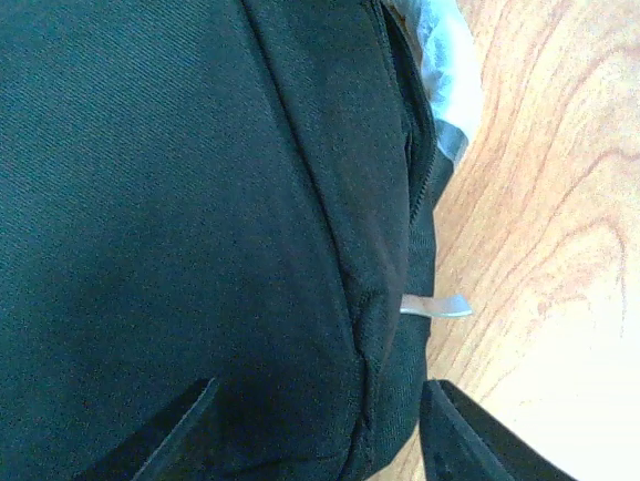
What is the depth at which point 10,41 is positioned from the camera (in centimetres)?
9.1

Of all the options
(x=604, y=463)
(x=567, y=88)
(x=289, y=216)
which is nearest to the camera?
(x=289, y=216)

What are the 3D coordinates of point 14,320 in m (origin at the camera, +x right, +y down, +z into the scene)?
(-0.065, 0.017, 0.091)

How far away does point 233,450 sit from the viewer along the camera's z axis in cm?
9.5

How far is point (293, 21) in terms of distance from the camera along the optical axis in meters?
0.108

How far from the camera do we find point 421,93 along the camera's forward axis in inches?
5.89

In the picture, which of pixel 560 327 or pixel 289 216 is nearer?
pixel 289 216

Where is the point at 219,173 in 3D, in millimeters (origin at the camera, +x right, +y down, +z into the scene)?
(-22, -15, 98)

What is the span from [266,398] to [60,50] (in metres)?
0.087

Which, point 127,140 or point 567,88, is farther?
point 567,88

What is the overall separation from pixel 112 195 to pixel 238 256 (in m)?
0.031

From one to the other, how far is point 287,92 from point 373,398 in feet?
0.240

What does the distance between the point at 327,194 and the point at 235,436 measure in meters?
0.057

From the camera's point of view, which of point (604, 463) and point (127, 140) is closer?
point (127, 140)

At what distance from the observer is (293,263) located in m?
0.096

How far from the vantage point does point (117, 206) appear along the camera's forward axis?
0.314ft

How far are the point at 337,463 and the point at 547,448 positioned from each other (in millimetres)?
88

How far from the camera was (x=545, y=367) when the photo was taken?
0.147 m

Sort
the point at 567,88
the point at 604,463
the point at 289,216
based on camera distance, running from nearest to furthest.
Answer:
the point at 289,216
the point at 604,463
the point at 567,88

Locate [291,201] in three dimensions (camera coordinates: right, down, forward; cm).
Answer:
(-0.6, -0.9, 9.7)

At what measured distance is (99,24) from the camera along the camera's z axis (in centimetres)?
9.5

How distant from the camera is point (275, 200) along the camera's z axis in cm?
9.7

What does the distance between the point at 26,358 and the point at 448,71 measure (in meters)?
0.158
